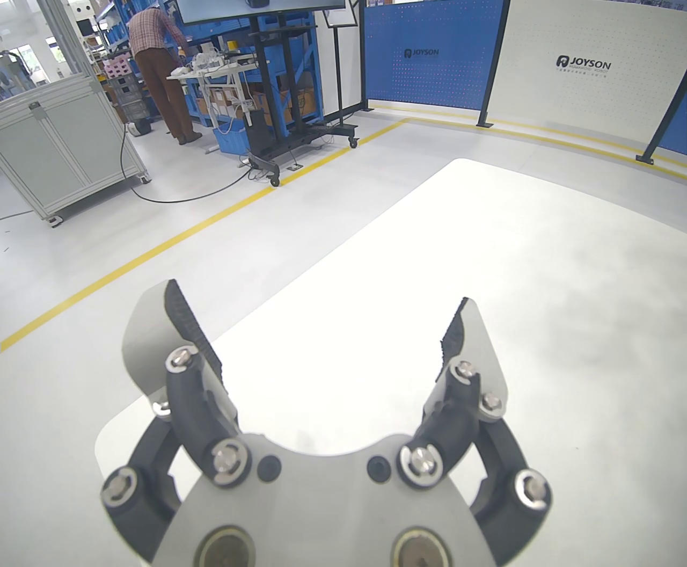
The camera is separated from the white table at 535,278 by 0.4 meters.
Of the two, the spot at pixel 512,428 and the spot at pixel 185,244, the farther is the spot at pixel 185,244.
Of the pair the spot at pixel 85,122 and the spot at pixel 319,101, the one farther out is the spot at pixel 319,101.
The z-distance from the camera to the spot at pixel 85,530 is 0.7 meters.
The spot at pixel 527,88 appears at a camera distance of 2.2 meters.
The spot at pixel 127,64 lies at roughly 3.7 meters from the camera.
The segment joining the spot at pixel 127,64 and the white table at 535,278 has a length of 6.0 meters.
